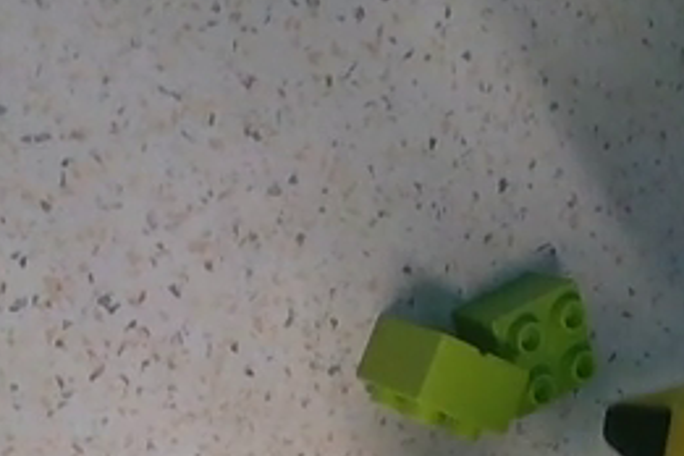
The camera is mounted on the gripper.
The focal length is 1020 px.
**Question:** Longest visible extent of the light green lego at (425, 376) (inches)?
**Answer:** 1.7

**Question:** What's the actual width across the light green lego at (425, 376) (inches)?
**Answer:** 0.9

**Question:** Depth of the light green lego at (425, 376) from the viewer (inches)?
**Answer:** 10.3

